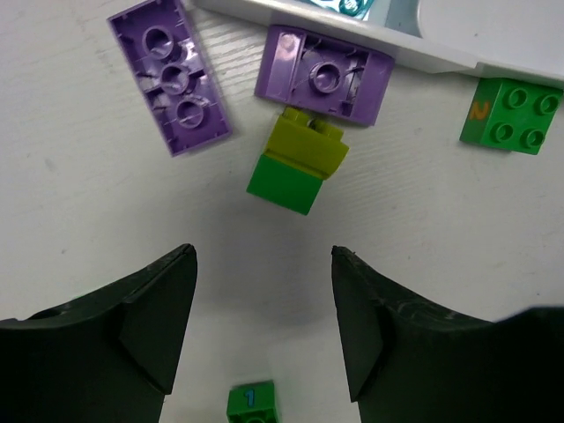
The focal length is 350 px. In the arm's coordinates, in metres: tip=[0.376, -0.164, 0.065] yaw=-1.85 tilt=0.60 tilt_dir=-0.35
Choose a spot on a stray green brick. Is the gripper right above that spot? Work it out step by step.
Stray green brick: pixel (277, 182)
Going straight down, the gripper lands at: (262, 218)
Error right in the image ≈ 0.007 m
Error up in the image ≈ 0.028 m
Image right, in the arm's axes = (cos(yaw), sin(yaw)) = (cos(-1.85), sin(-1.85)) = (-0.276, -0.961)
Image up, in the arm's axes = (-sin(yaw), cos(yaw)) = (0.961, -0.276)
Move = error right · image right + error up · image up = 0.007 · (-0.276, -0.961) + 0.028 · (0.961, -0.276) = (0.025, -0.014) m
Target = tip + move = (0.376, -0.164) + (0.025, -0.014) = (0.401, -0.178) m
Distance to move = √(0.025² + (-0.014)²) = 0.029 m
Lined up (within 0.02 m)? 0.029 ≥ 0.02, so no
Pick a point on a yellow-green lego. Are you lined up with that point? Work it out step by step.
Yellow-green lego: pixel (304, 143)
Going straight down, the gripper lands at: (262, 218)
Error right in the image ≈ 0.018 m
Error up in the image ≈ 0.047 m
Image right, in the arm's axes = (cos(yaw), sin(yaw)) = (cos(-1.85), sin(-1.85)) = (-0.276, -0.961)
Image up, in the arm's axes = (-sin(yaw), cos(yaw)) = (0.961, -0.276)
Move = error right · image right + error up · image up = 0.018 · (-0.276, -0.961) + 0.047 · (0.961, -0.276) = (0.040, -0.030) m
Target = tip + move = (0.376, -0.164) + (0.040, -0.030) = (0.416, -0.194) m
Distance to move = √(0.040² + (-0.030)²) = 0.050 m
Lined up (within 0.02 m)? 0.050 ≥ 0.02, so no
